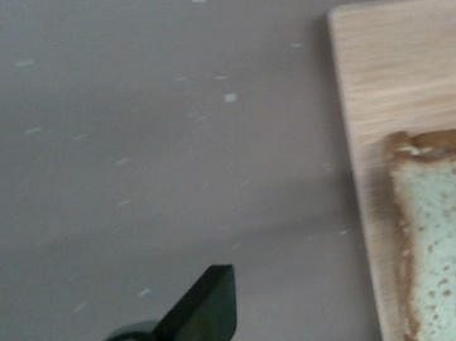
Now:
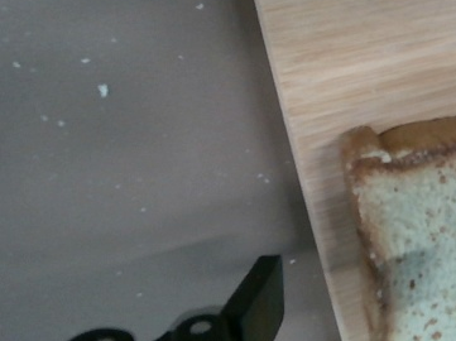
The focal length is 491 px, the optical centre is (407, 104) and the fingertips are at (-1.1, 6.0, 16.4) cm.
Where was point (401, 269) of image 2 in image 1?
[422, 236]
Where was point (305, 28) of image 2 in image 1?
[365, 62]
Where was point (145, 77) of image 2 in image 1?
[255, 91]
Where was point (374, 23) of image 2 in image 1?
[412, 60]
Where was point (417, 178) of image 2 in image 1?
[436, 168]
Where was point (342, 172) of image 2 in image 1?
[384, 163]
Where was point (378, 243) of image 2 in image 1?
[406, 213]
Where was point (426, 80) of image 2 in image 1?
[446, 101]
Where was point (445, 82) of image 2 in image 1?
out of view
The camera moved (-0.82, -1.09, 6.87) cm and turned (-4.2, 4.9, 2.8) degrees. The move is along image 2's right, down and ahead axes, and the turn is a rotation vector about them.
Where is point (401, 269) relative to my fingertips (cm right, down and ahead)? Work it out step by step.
In image 1: (422, 236)
Lens distortion: small
Corrected for the turn = (422, 236) rotated by (4.2, -4.9, -2.8) degrees = (386, 198)
Shift in y = 198 − 269 = -71 px
Pixels from centre = 198 − 104 = 94 px
Depth = (focal length × move down − pixels from centre × move ahead) ÷ shift = (491 × (-1.09) − 94 × 6.87) ÷ (-71) = (-535.19 − 645.78) ÷ (-71) = -1180.97 ÷ (-71) = 16.6 cm
Right of the camera = (x − centre x) × depth ÷ focal length = (401 − 407) × 16.6 ÷ 491 = -0.2 cm
Down from the camera = (y − centre y) × depth ÷ focal length = (269 − 104) × 16.6 ÷ 491 = 5.6 cm
Offset = (right, down, depth) − fingertips = (-0.2, 5.6, 16.6) − (-1.1, 6.0, 16.4) = (0.9, -0.4, 0.2) cm
Between the fingers? yes
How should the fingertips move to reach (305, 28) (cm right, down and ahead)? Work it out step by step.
In image 1: (365, 62)
Lens distortion: small
Corrected for the turn = (365, 62) rotated by (4.2, -4.9, -2.8) degrees = (319, 28)
Shift in x = 319 − 305 = 14 px
Pixels from centre = 319 − 407 = -88 px
Depth = (focal length × move right − pixels from centre × move ahead) ÷ shift = (491 × (-0.82) − (-88) × 6.87) ÷ 14 = (-402.62 − (-604.56)) ÷ 14 = 201.94 ÷ 14 = 14.4 cm
Right of the camera = (x − centre x) × depth ÷ focal length = (305 − 407) × 14.4 ÷ 491 = -3.0 cm
Down from the camera = (y − centre y) × depth ÷ focal length = (28 − 104) × 14.4 ÷ 491 = -2.2 cm
Offset = (right, down, depth) − fingertips = (-3.0, -2.2, 14.4) − (-1.1, 6.0, 16.4) = (-1.9, -8.2, -2.0) cm
Between the fingers? no
